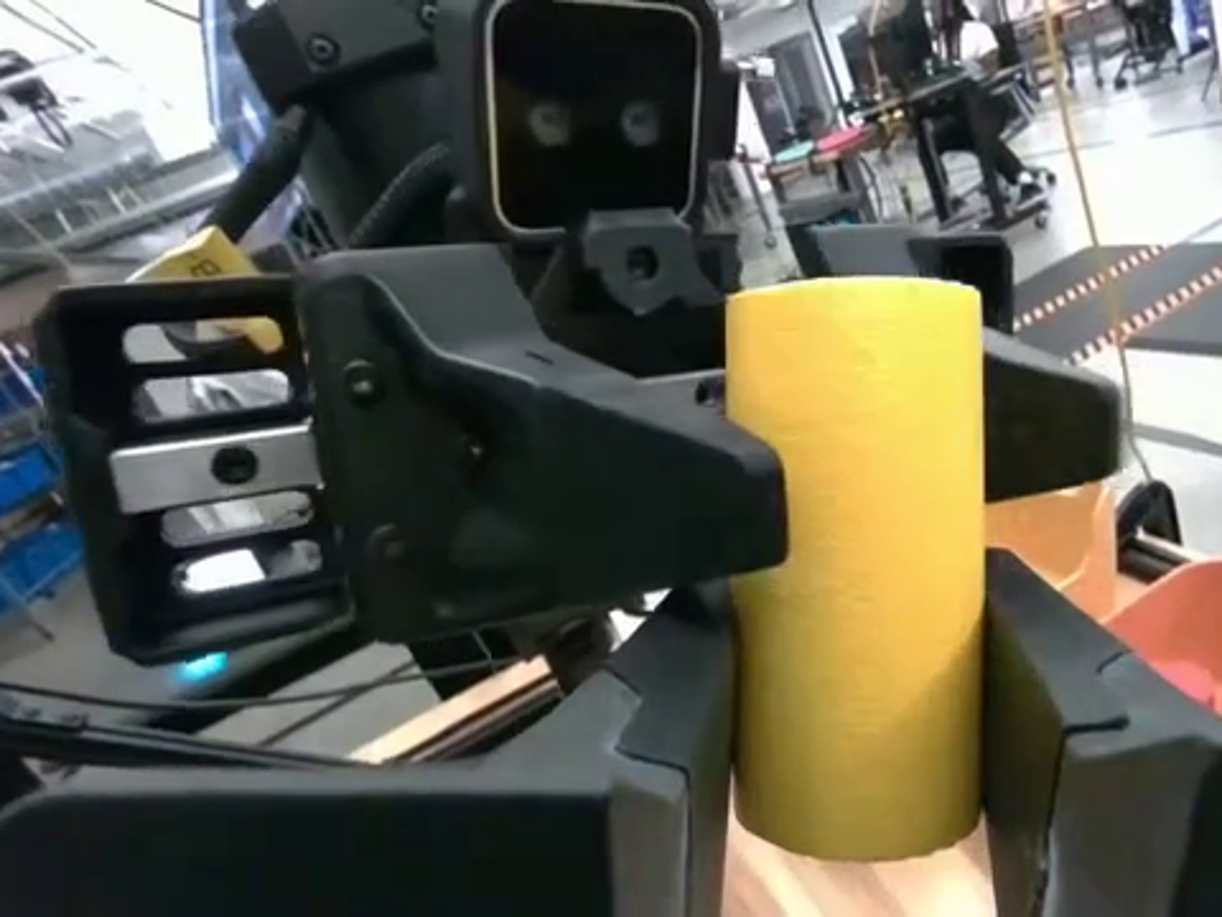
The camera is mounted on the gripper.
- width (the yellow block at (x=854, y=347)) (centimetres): 2.3
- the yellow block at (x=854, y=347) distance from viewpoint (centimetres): 8.1
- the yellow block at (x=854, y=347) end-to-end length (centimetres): 5.9
